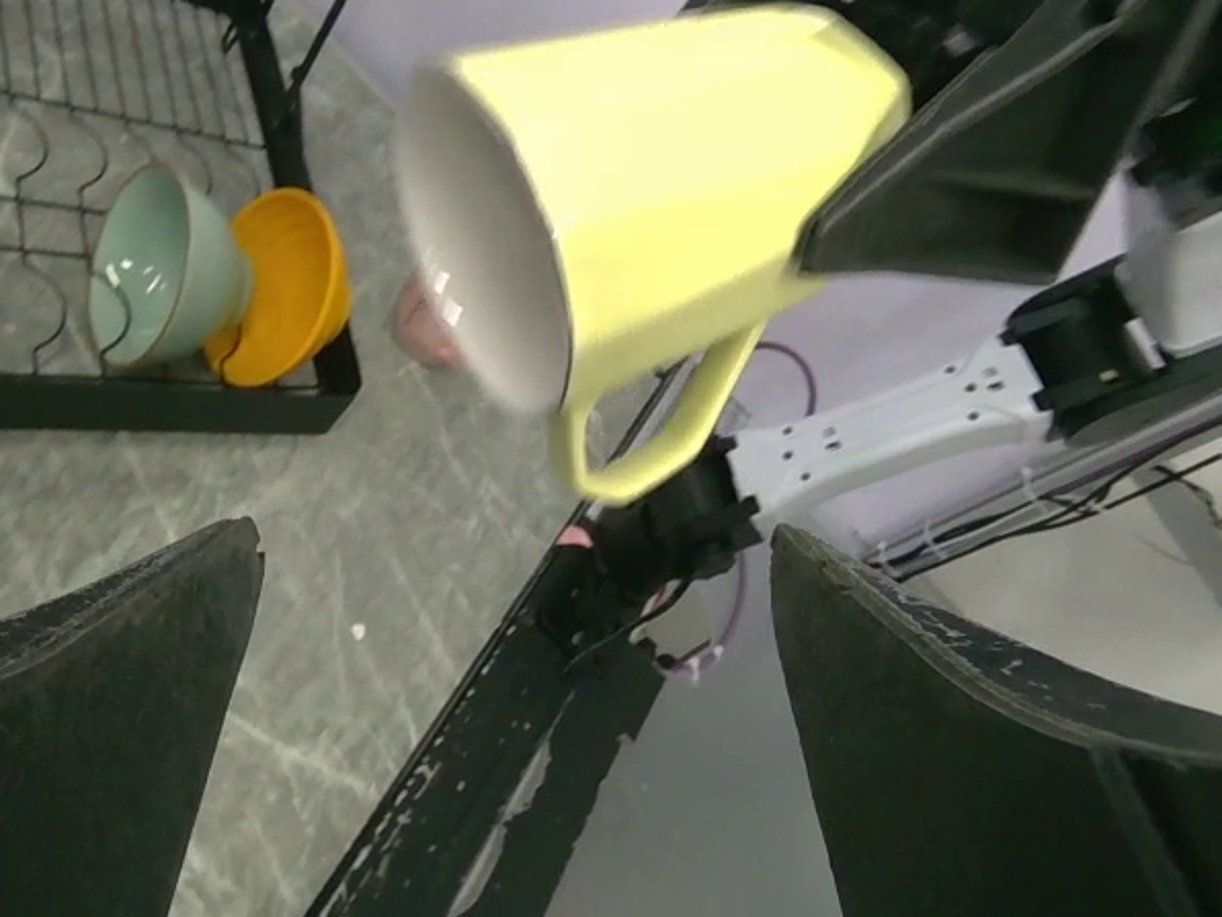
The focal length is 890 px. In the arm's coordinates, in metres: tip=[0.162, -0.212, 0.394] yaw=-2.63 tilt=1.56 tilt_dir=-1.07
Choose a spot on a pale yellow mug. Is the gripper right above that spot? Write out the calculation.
Pale yellow mug: pixel (624, 156)
Going straight down, the gripper lands at: (63, 911)
Gap right in the image ≈ 0.002 m
Gap up in the image ≈ 0.070 m
Image right, in the arm's axes = (cos(yaw), sin(yaw)) = (cos(-2.63), sin(-2.63)) = (-0.872, -0.490)
Image up, in the arm's axes = (-sin(yaw), cos(yaw)) = (0.490, -0.872)
Move = gap right × image right + gap up × image up = 0.002 × (-0.872, -0.490) + 0.070 × (0.490, -0.872) = (0.033, -0.062) m
New position = tip + move = (0.162, -0.212) + (0.033, -0.062) = (0.195, -0.274) m
Distance to move = √(0.033² + (-0.062)²) = 0.070 m
Lined up (within 0.02 m)? 0.070 ≥ 0.02, so no
